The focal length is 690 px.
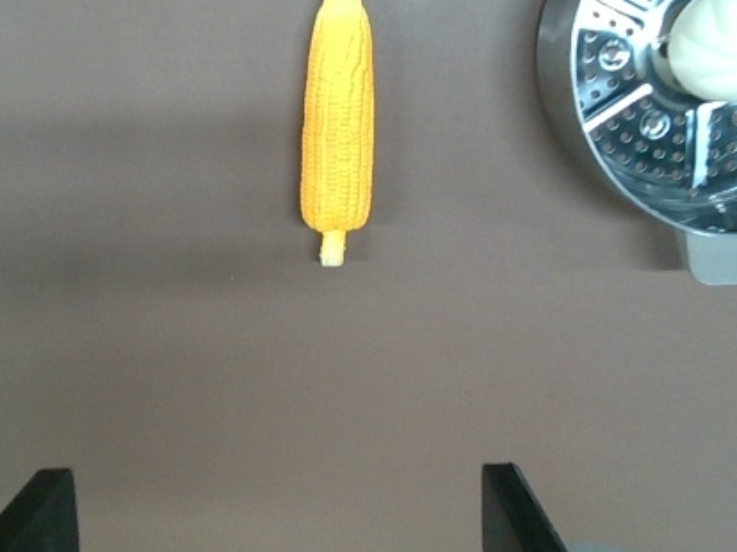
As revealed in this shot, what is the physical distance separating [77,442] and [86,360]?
0.08 meters

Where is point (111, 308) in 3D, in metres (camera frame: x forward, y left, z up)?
(0.543, 0.206, -0.026)

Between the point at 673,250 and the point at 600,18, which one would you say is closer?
the point at 600,18

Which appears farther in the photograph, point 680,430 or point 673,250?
point 680,430

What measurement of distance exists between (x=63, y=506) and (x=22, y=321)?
0.46m

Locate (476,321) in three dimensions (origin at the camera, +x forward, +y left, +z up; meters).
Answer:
(0.560, -0.085, -0.035)

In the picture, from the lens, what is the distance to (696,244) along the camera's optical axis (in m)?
0.47

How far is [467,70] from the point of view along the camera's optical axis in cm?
49.3

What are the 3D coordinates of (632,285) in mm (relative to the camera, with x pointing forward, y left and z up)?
(555, -207, -7)

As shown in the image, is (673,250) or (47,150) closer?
(47,150)

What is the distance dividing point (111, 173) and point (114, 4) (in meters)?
0.12

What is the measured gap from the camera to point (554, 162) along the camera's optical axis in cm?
51.9

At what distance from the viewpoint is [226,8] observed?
47.1 centimetres

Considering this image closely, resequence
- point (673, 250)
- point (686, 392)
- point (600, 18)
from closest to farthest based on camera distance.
point (600, 18) < point (673, 250) < point (686, 392)

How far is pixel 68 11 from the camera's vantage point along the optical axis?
46.5cm

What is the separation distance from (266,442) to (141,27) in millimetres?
347

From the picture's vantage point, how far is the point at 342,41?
17.56 inches

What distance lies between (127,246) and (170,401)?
0.14 metres

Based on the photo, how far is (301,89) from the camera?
1.617 feet

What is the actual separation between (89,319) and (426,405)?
0.929ft

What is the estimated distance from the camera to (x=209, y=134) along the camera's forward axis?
50.1cm

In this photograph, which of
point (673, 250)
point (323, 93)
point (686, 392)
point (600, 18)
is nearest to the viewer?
point (323, 93)

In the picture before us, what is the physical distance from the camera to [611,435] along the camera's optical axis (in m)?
0.60
